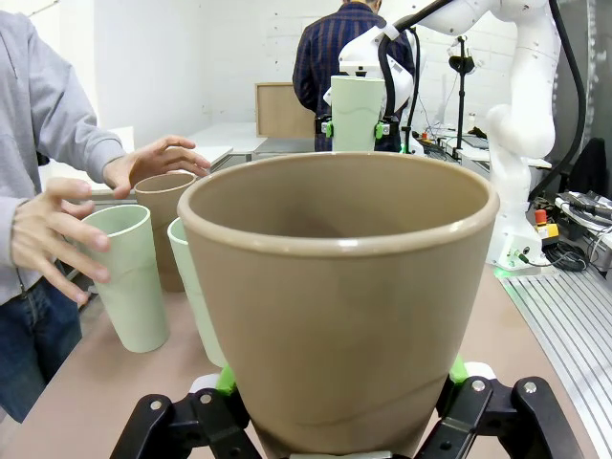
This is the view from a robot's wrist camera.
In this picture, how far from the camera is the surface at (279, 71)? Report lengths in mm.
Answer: 3329
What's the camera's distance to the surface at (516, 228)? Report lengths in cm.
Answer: 77.2
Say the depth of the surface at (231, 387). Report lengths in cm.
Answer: 10.4
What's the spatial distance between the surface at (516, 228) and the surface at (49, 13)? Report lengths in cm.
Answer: 248.1
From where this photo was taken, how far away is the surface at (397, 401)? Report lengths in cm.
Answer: 7.9
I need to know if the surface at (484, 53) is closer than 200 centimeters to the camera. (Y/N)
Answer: N
